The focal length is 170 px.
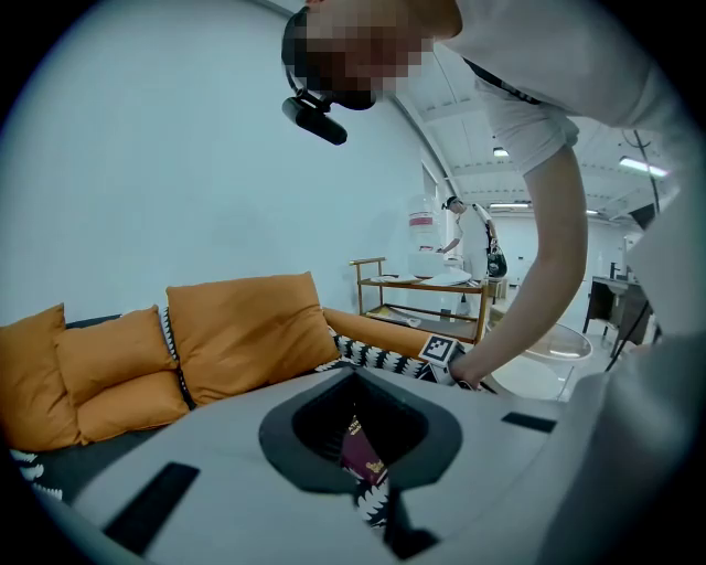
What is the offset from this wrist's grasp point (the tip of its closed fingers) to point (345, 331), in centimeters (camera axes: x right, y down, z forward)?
(-4.7, 14.4, 57.2)

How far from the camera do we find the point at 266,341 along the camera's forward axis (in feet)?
1.506

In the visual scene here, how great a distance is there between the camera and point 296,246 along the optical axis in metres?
0.804

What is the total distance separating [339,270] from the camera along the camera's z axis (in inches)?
41.20

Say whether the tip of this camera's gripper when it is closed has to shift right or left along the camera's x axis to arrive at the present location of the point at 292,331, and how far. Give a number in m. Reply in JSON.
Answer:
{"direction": "left", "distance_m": 0.217}

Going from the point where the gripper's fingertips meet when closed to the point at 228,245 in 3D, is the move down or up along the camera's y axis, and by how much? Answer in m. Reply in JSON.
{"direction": "up", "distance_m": 0.211}

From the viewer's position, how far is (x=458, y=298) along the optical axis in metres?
2.186

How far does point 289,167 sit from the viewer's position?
0.722 m

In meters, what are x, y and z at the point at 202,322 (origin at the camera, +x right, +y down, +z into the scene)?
(-0.430, 0.107, 0.364)

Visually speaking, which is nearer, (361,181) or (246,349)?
(246,349)

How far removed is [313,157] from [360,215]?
0.506 m

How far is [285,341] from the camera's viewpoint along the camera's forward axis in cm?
49.4

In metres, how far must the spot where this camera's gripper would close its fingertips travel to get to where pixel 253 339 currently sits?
0.461

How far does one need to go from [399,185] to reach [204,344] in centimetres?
200.3

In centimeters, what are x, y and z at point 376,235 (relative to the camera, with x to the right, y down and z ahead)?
(18.0, -41.0, 134.0)

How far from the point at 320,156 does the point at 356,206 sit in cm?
42.1

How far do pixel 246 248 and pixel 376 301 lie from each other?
39.56 inches

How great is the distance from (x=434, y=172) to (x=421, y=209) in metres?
2.859

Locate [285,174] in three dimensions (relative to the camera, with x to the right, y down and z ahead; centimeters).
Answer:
(-35.2, -55.5, 71.1)

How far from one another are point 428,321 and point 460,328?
0.667 feet

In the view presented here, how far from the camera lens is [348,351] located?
62.3 centimetres

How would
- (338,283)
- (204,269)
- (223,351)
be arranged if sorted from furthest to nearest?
(338,283), (204,269), (223,351)

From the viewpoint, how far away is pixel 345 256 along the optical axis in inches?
42.58

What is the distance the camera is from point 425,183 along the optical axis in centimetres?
297.7

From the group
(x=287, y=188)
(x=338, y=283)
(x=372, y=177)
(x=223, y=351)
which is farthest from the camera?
(x=372, y=177)

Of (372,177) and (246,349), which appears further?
(372,177)

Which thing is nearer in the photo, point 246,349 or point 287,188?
point 246,349
